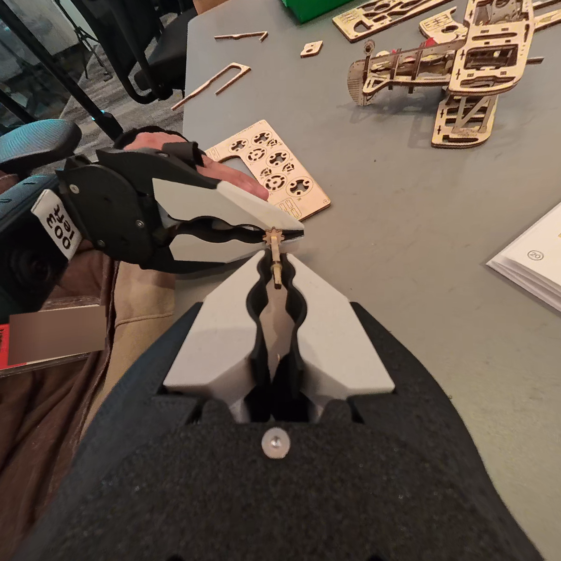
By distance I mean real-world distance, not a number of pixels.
point (189, 358) to point (174, 434) dist	24 mm
depth to point (174, 434)	51 mm
additional distance point (322, 27) beyond point (189, 358)	280 mm
farther object (point (44, 284) | point (480, 112))	Point (480, 112)
depth of point (108, 96)	2419 mm
distance camera to point (213, 207)	154 mm
